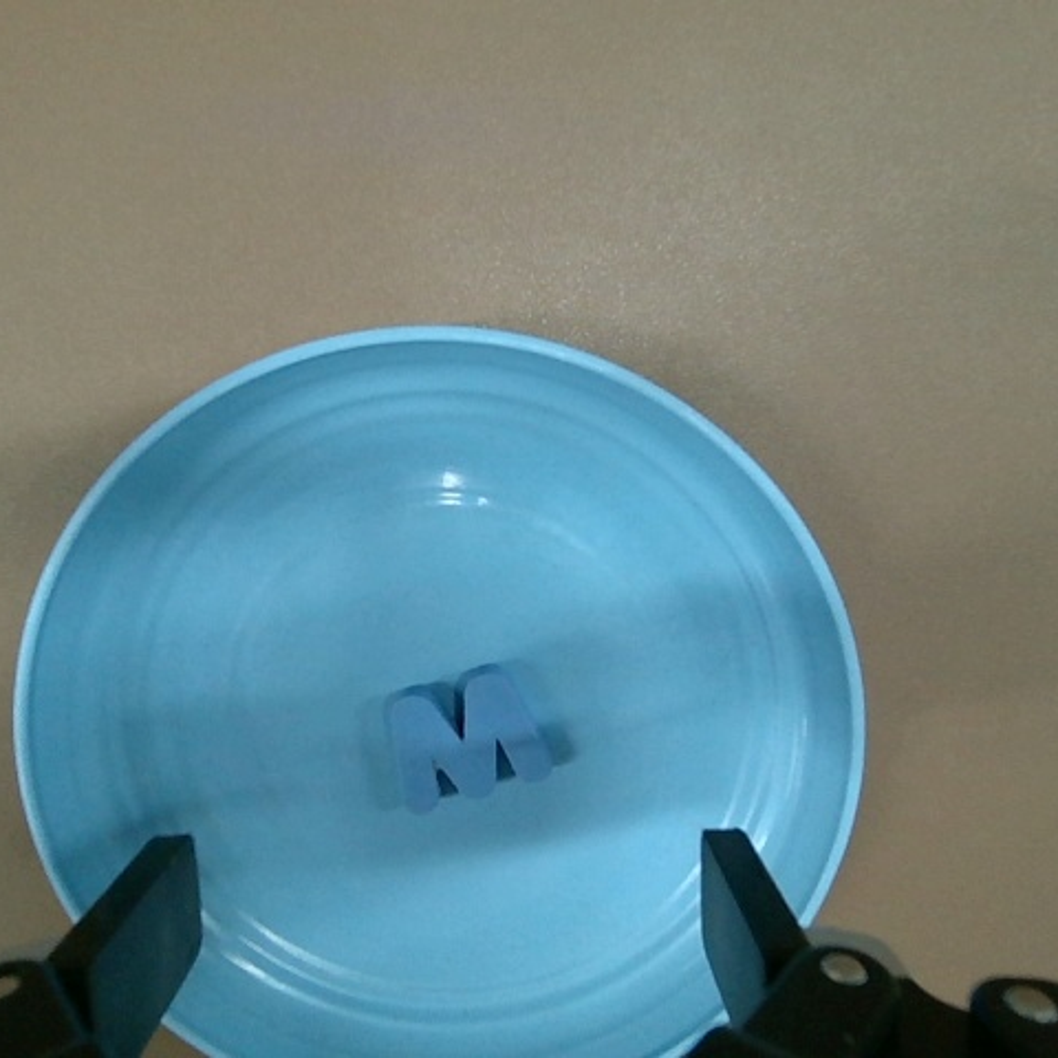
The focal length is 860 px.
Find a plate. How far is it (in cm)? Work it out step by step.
Location: (239, 574)
Endpoints: (14, 693), (862, 693)
Size in pixels = 862 - 14 = 848 px
Actual size ≈ 19.2 cm
Distance from the camera = focal length * actual size / size in pixels = 860 * 19.2 / 848 = 19.5 cm
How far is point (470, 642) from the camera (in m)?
0.21
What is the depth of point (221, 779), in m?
0.22
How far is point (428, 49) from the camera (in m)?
0.19
